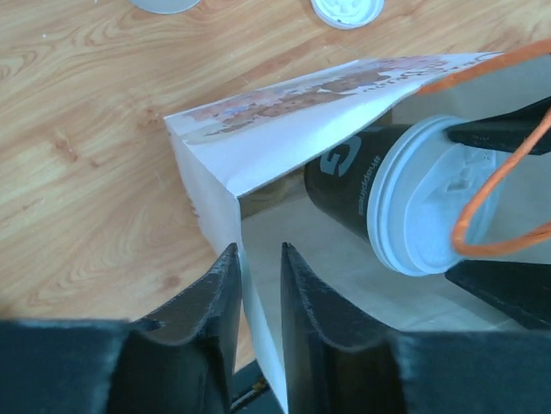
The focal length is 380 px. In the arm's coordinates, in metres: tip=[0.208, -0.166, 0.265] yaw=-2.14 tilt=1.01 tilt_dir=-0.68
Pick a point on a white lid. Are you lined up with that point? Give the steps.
White lid: at (347, 9)
Where the gripper would land if lowered straight down: (219, 249)
Gap right in the image ≈ 0.140 m
Gap up in the image ≈ 0.281 m
Image right, in the arm's axes = (cos(yaw), sin(yaw)) = (cos(-2.14), sin(-2.14)) = (-0.539, -0.842)
Image up, in the arm's axes = (-sin(yaw), cos(yaw)) = (0.842, -0.539)
Move = gap right × image right + gap up × image up = 0.140 × (-0.539, -0.842) + 0.281 × (0.842, -0.539) = (0.161, -0.269) m
Goal = tip + move = (0.208, -0.166) + (0.161, -0.269) = (0.369, -0.435) m
Distance to move = √(0.161² + (-0.269)²) = 0.313 m
Lined up (within 0.02 m)? 0.313 ≥ 0.02, so no
